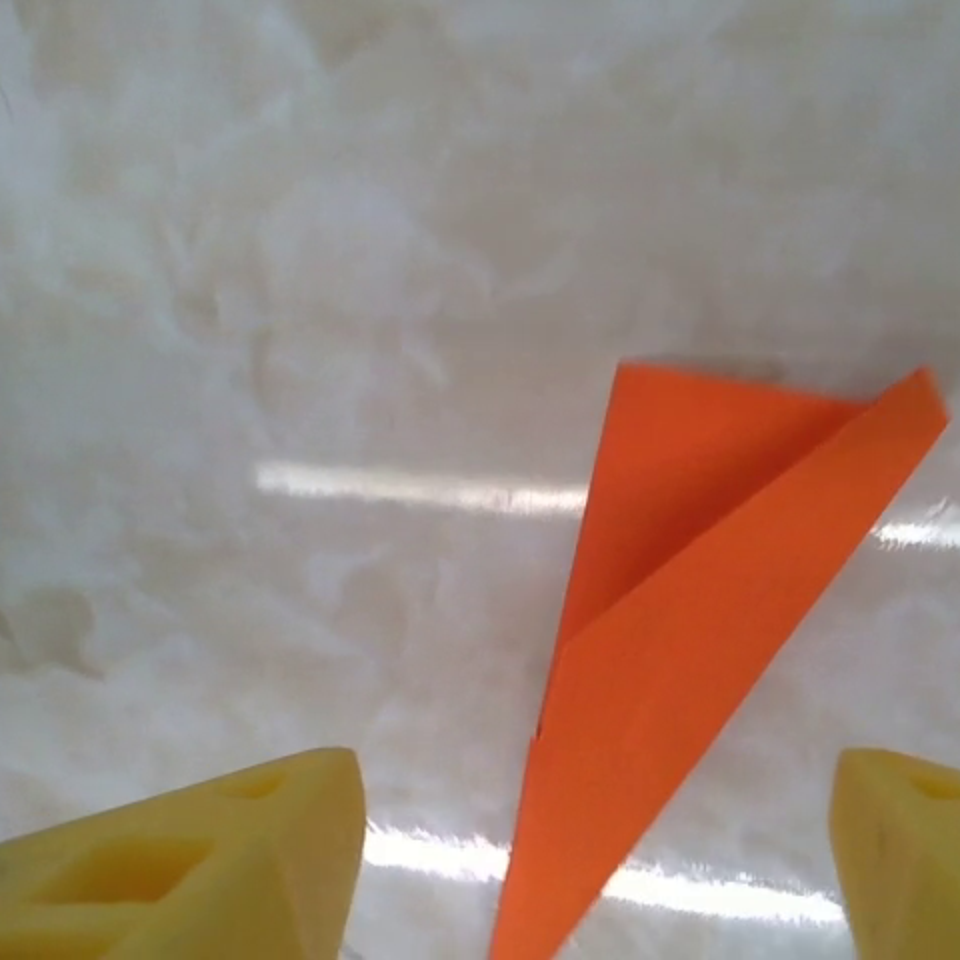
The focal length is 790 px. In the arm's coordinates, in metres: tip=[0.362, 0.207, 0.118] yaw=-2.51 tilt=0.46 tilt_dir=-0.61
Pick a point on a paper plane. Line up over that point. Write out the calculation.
Paper plane: pixel (725, 581)
Where the gripper would land: (662, 626)
Offset right in the image ≈ 0.015 m
Offset up in the image ≈ 0.011 m
Image right, in the arm's axes = (cos(yaw), sin(yaw)) = (cos(-2.51), sin(-2.51)) = (-0.807, -0.590)
Image up, in the arm's axes = (-sin(yaw), cos(yaw)) = (0.590, -0.807)
Move = offset right · image right + offset up · image up = 0.015 · (-0.807, -0.590) + 0.011 · (0.590, -0.807) = (-0.006, -0.018) m
New position = tip + move = (0.362, 0.207) + (-0.006, -0.018) = (0.356, 0.189) m
Distance to move = √((-0.006)² + (-0.018)²) = 0.019 m
Already lined up (within 0.02 m)? 0.019 < 0.02, so yes
